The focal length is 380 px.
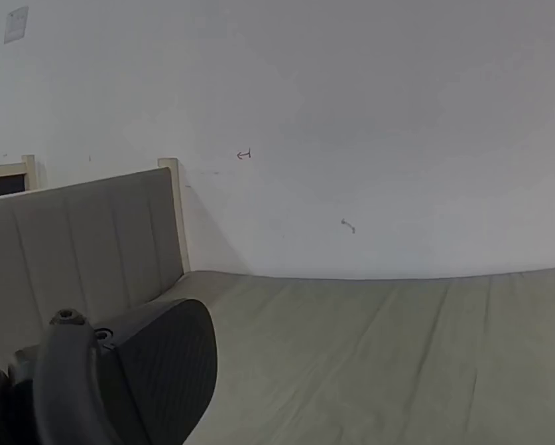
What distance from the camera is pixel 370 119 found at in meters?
1.071

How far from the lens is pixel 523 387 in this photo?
1.787 ft

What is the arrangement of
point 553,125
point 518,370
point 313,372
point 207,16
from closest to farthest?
point 518,370
point 313,372
point 553,125
point 207,16

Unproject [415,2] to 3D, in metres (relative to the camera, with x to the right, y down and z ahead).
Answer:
(0.382, -0.651, 0.932)

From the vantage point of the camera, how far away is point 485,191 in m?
1.005

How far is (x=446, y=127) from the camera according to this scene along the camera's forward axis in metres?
0.998

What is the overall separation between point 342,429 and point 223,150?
3.054 feet

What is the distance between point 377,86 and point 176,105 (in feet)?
2.301

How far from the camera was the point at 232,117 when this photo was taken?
48.15 inches

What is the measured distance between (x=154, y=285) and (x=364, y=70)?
3.039ft

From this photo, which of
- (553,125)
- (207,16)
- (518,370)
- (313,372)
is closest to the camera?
(518,370)

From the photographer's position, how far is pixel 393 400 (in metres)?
0.615

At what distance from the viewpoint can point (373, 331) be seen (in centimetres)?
86.1

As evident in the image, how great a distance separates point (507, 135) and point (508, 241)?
337mm

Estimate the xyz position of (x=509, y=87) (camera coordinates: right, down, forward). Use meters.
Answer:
(0.669, -0.384, 0.899)

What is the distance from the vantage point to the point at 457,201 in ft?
3.418

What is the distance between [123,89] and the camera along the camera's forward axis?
53.09 inches

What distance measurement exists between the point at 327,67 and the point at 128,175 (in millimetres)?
688

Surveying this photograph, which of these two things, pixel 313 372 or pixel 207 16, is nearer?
pixel 313 372

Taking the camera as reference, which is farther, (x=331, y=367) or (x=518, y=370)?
(x=331, y=367)

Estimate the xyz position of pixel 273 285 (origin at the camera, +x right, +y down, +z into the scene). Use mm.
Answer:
(-19, 198, 1205)

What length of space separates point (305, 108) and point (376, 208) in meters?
0.377
